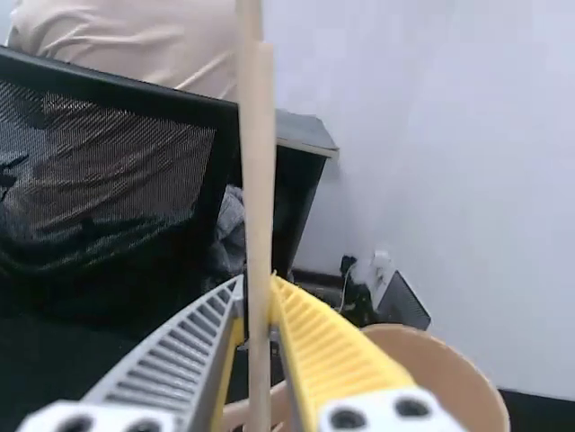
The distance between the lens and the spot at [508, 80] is 102.4 cm.
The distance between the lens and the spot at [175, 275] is 66.5 cm.
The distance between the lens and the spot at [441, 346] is 21.5 cm.
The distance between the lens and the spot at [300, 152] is 142.7 cm.
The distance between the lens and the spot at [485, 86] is 109.8 cm.
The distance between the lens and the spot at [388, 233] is 147.6 cm.
